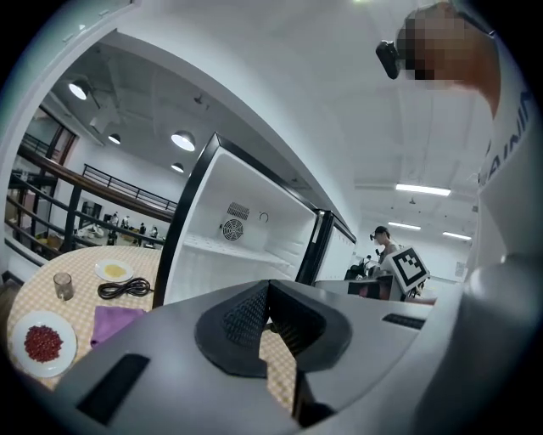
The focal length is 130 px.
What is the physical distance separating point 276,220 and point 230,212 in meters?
0.198

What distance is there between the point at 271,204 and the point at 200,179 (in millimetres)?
267

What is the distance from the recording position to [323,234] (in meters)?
0.394

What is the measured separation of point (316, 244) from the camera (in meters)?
0.400

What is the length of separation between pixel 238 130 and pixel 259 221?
283.3 cm

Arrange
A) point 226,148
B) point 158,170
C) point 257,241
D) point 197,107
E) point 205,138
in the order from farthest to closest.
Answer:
1. point 158,170
2. point 205,138
3. point 197,107
4. point 257,241
5. point 226,148

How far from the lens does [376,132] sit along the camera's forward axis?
179.5 centimetres

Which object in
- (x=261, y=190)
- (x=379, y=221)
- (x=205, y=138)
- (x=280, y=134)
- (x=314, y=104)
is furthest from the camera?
(x=379, y=221)

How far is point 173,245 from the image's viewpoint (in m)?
0.178

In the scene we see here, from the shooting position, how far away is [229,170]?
26.7cm

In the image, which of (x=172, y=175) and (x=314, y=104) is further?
(x=172, y=175)

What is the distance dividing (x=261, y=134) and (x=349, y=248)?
138.8cm

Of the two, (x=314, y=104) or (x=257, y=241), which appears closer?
(x=257, y=241)

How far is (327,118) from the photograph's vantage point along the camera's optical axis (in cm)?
189.1

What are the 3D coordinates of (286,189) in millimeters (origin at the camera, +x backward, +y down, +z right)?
(-316, -70, 39)

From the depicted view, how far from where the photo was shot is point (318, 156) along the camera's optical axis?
183.6 cm

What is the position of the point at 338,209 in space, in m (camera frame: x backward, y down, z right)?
(-2.700, -0.191, 1.522)

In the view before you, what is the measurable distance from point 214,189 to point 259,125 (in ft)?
3.859

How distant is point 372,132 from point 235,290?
10.394 ft

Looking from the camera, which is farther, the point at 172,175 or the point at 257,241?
the point at 172,175

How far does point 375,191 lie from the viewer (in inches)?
137.32

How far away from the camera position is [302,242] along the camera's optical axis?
0.423m

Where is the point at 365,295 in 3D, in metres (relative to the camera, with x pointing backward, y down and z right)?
(-0.137, 0.106, 0.130)
